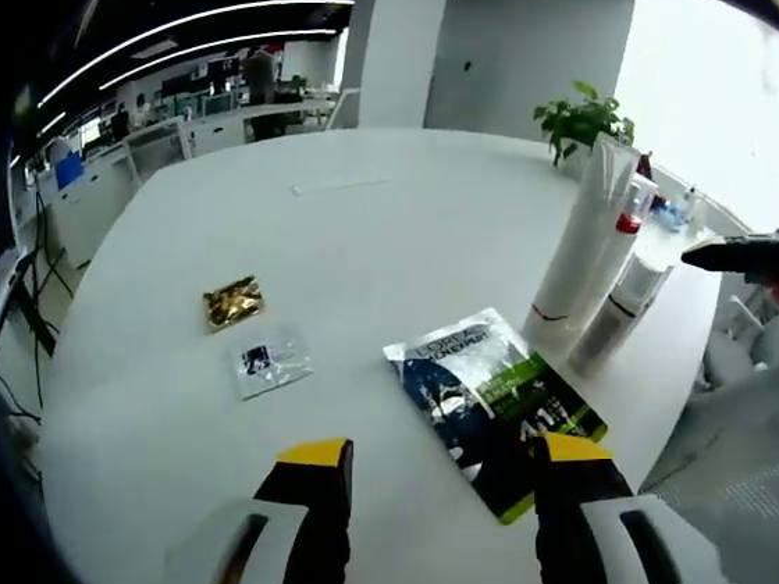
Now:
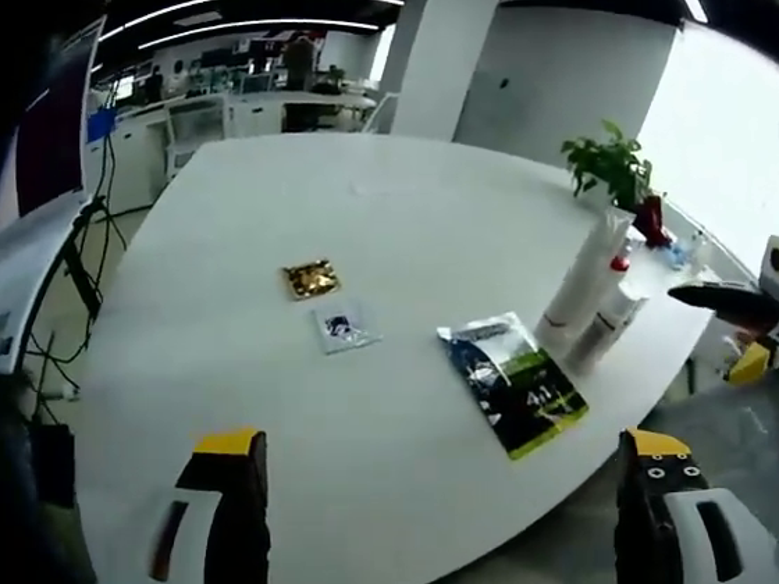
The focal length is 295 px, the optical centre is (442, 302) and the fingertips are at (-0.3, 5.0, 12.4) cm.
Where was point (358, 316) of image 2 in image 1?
[282, 344]
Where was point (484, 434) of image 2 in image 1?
[459, 494]
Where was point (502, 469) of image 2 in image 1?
[489, 540]
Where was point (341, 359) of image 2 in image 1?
[258, 406]
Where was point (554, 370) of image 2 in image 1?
[555, 381]
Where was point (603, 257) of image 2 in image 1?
[602, 220]
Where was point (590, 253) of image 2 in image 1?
[584, 218]
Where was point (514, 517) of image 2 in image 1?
out of view
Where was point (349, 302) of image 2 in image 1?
[273, 326]
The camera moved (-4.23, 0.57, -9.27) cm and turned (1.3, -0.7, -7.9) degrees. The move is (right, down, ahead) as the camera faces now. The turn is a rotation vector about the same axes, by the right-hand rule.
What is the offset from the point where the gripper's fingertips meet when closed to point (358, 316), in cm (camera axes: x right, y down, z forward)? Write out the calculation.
In image 1: (282, 344)
Lens distortion: too large to triangulate
Depth by eye: about 31.1 cm
Right of the camera: about -9.2 cm
Down from the camera: about 1.6 cm
From the fingertips = (right, down, depth) - fingertips = (-9.2, 1.6, 31.1) - (-0.3, 5.0, 12.4) = (-8.9, -3.4, 18.7) cm
Would the fingertips close on that exact spot? no
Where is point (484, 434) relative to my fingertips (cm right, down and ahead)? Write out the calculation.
In image 1: (459, 494)
Lens distortion: too large to triangulate
Depth by eye: about 24.5 cm
Right of the camera: about 3.8 cm
Down from the camera: about 11.9 cm
From the fingertips = (right, down, depth) - fingertips = (3.8, 11.9, 24.5) - (-0.3, 5.0, 12.4) = (4.1, 6.9, 12.1) cm
Would the fingertips close on that exact spot? no
